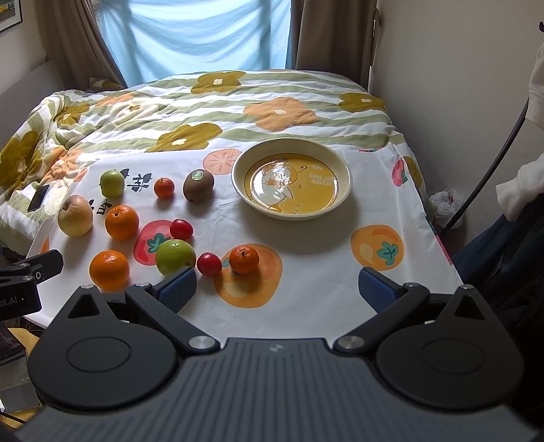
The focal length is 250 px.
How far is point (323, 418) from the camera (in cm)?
3.4
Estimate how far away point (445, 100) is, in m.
0.767
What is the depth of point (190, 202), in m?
0.413
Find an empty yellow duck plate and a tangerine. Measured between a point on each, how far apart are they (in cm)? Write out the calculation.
Empty yellow duck plate: pixel (306, 184), depth ≈ 43.7 cm
Tangerine: pixel (243, 260), depth ≈ 31.5 cm
Gap in the image plane ≈ 14.3 cm
Depth gap = 43.7 − 31.5 = 12.2 cm
Straight-line distance = √(gap in the image plane² + depth gap²) = √(14.3² + 12.2²) = 18.8 cm
